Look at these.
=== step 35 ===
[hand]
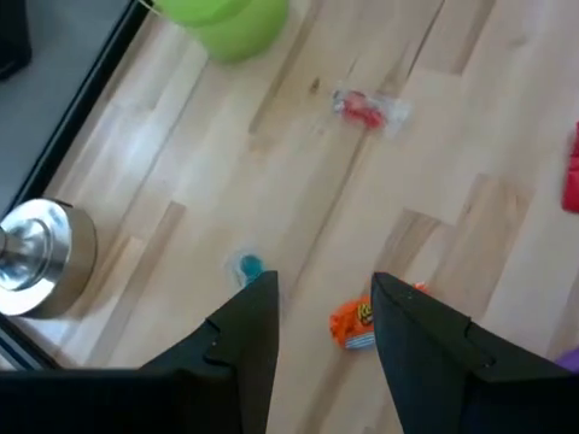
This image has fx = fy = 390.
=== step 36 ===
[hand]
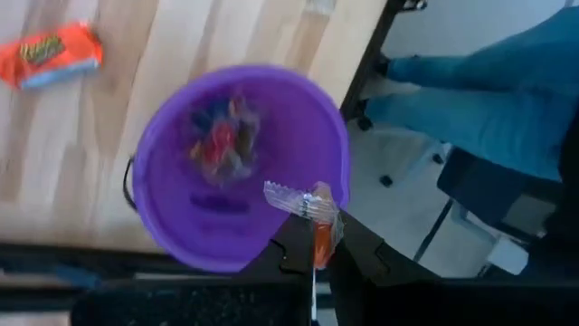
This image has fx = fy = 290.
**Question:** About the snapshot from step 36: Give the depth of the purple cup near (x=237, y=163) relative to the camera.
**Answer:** Roughly 0.319 metres.

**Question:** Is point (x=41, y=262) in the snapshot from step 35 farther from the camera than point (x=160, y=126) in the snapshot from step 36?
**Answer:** Yes.

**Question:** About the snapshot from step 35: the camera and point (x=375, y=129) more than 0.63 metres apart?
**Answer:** No.

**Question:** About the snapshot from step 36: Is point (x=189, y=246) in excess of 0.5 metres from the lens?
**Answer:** No.

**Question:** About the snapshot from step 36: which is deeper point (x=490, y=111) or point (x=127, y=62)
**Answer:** Point (x=490, y=111).

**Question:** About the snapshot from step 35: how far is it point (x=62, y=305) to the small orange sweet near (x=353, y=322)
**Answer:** Roughly 0.308 metres.

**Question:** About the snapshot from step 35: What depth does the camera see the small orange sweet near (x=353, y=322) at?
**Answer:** Roughly 0.299 metres.

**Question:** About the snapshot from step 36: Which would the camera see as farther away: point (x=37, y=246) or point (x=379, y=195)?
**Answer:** Point (x=379, y=195).

